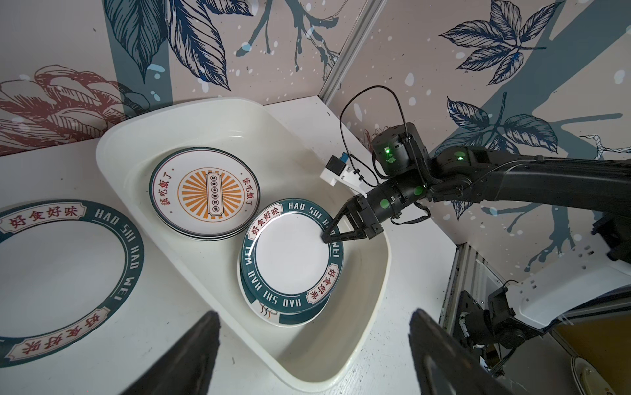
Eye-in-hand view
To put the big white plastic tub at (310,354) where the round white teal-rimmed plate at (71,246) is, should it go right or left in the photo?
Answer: left
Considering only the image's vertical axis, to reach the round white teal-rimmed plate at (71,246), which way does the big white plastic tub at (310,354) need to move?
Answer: up
